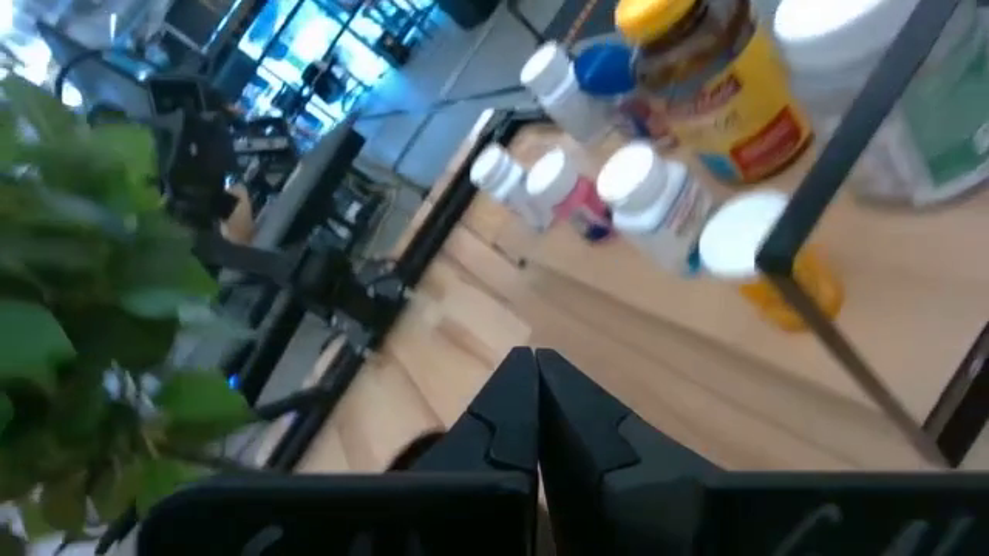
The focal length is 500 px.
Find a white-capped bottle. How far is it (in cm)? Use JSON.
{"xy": [660, 203], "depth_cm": 29.3}
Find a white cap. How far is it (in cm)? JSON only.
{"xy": [739, 224], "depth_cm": 24.0}
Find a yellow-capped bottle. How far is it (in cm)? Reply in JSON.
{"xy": [708, 62], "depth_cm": 26.9}
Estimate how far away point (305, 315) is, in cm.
117.0
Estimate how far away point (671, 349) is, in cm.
36.6
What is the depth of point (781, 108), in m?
0.290
